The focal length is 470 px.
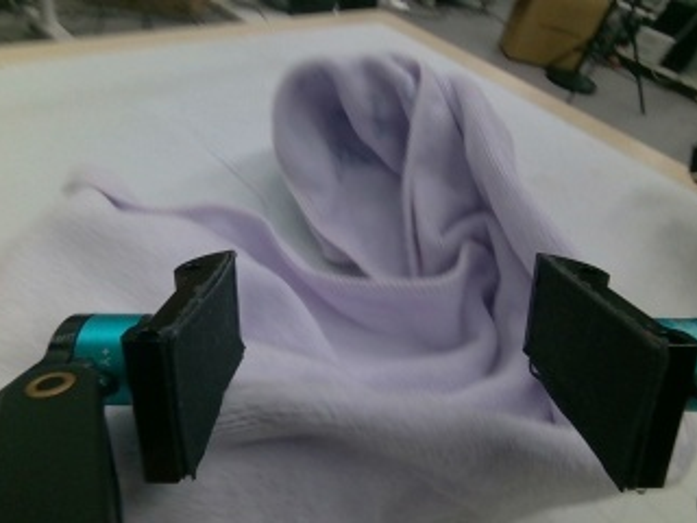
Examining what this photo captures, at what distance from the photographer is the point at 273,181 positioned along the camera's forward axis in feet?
0.940

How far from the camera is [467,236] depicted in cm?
22.2

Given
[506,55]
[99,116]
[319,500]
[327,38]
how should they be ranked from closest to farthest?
[319,500], [99,116], [327,38], [506,55]

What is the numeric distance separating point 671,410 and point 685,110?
10.682ft

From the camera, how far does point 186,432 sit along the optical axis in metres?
0.071

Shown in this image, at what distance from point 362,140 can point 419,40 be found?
389mm

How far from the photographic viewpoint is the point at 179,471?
6.9 centimetres

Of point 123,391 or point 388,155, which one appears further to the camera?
point 388,155

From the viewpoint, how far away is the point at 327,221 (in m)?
0.250

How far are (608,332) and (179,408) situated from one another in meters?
0.068

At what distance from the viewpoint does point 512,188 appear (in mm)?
202

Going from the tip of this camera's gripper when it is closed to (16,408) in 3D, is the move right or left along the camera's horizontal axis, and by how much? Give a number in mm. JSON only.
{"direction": "left", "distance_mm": 49}

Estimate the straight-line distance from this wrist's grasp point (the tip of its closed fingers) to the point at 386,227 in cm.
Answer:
13.8

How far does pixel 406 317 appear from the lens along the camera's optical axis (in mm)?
211

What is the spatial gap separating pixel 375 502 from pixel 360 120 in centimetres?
18.4

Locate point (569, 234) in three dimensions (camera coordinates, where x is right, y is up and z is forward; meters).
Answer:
(0.146, 0.018, 0.316)

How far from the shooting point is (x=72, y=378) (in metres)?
0.065

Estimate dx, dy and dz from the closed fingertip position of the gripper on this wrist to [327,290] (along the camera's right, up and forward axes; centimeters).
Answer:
(-1.7, -0.6, 10.2)

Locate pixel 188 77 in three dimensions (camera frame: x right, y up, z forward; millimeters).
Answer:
(-123, 142, 360)

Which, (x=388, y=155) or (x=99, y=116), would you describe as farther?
(x=99, y=116)

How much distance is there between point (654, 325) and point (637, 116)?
2812 millimetres

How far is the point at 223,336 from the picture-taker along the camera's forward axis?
0.292ft

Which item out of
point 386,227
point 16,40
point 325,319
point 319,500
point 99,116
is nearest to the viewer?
point 319,500

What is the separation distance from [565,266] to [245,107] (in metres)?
0.299

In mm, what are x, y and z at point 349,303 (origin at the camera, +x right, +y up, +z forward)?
(0, -19, 214)

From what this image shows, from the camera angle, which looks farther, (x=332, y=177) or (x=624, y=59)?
(x=624, y=59)

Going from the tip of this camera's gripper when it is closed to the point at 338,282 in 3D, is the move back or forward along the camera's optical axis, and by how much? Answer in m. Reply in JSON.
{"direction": "forward", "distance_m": 0.101}
